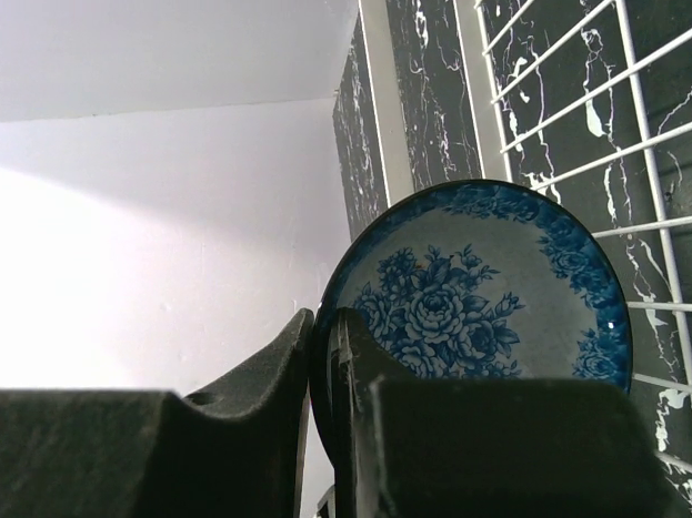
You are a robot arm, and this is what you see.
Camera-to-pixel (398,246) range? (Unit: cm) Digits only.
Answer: 15.6
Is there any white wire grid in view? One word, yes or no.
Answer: Yes
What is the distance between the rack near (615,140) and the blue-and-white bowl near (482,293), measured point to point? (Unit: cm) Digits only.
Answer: 11.0
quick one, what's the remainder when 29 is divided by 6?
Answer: The remainder is 5.
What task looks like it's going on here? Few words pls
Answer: moving a dish at a wire rack
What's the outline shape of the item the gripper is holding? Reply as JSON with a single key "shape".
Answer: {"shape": "round"}
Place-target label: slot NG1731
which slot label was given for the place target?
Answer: The place target is slot NG1731.
